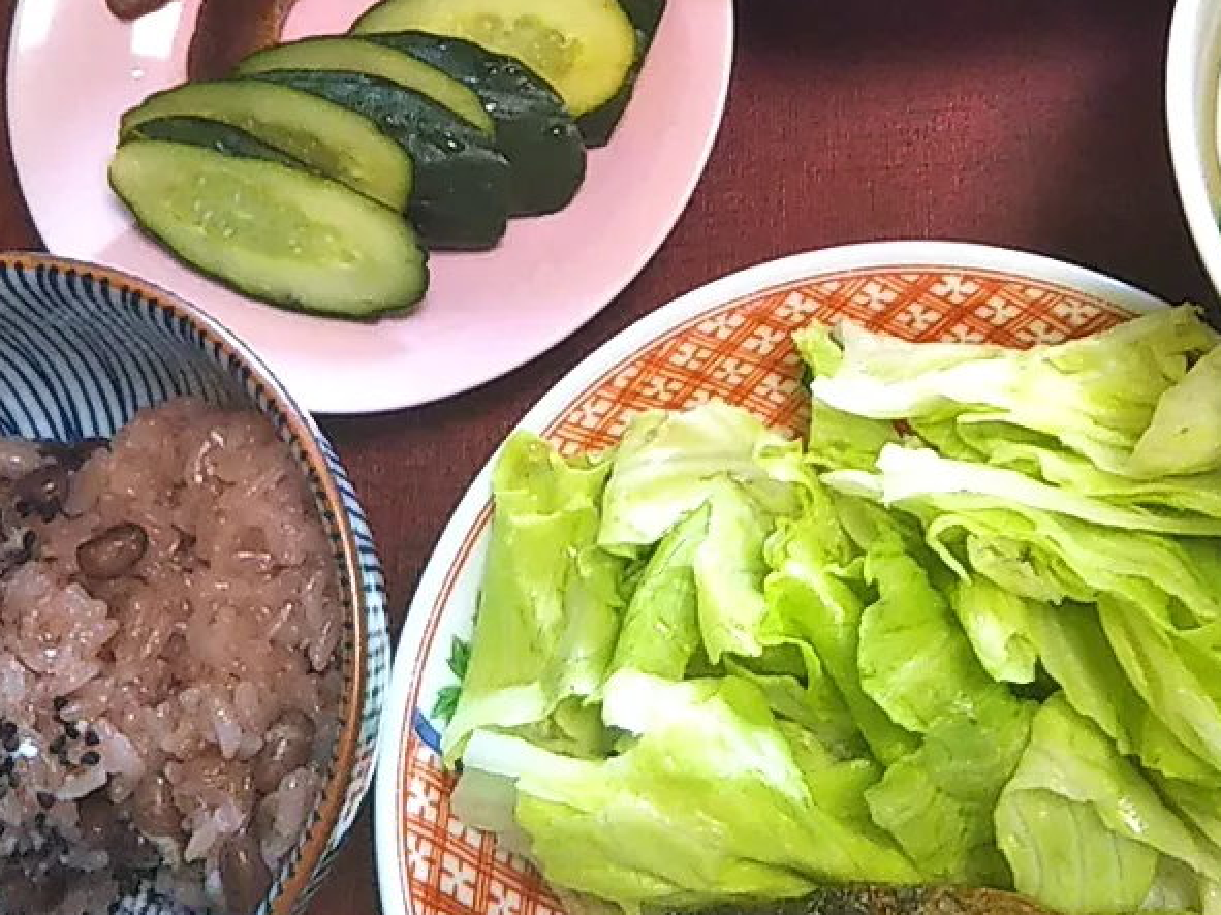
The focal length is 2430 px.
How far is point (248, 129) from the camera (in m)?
0.428
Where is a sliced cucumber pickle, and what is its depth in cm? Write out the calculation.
Position in the image: (271, 228)
Opposite edges: (110, 168), (428, 286)
Span in the image = sqrt((428 - 110)**2 + (286 - 168)**2) = 339 px
Physical span ~ 5.9 cm
Depth = focal length * physical span / span in the image = 2430 * 5.9 / 339 = 42.3 cm
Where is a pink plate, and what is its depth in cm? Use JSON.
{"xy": [147, 58], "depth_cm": 45.0}
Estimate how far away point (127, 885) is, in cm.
40.3
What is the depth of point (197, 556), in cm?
40.6
